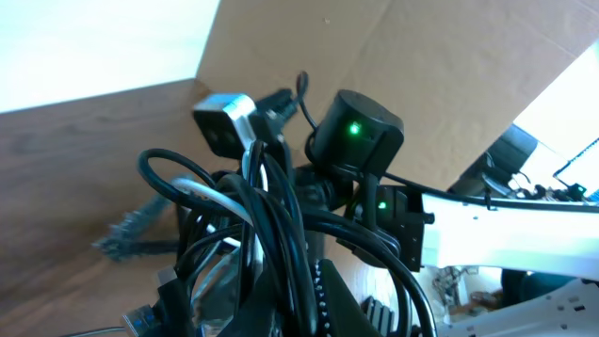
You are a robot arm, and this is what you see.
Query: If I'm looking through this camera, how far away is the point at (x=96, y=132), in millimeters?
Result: Approximately 606 mm.
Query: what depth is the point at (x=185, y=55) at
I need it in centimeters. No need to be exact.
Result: I'd estimate 87 cm.
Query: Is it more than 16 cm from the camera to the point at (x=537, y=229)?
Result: Yes.
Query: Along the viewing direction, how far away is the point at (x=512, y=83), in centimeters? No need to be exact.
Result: About 68 cm from the camera.
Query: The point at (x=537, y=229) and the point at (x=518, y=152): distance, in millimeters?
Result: I'd say 3531 mm.
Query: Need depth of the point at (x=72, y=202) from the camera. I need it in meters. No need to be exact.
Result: About 0.47 m from the camera.
